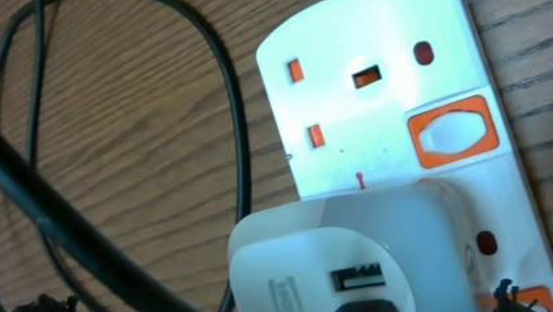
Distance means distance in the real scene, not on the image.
**Question:** Next, the distance between the spot at pixel (367, 204) and the spot at pixel (367, 39).
**Answer:** 5.2 cm

**Question:** What is the direct line distance between the spot at pixel (186, 135) and the spot at pixel (0, 86)?
**Answer:** 16.9 cm

**Question:** What's the camera's distance to the spot at pixel (37, 263)?
**Answer:** 28.9 cm

**Question:** What is the depth value of the spot at pixel (186, 135)?
**Answer:** 20.4 cm

**Question:** what depth is the spot at pixel (0, 86) at
**Answer:** 28.9 cm

**Question:** Need the closer of the spot at pixel (176, 13) and the spot at pixel (388, 119) to the camera.
**Answer:** The spot at pixel (388, 119)

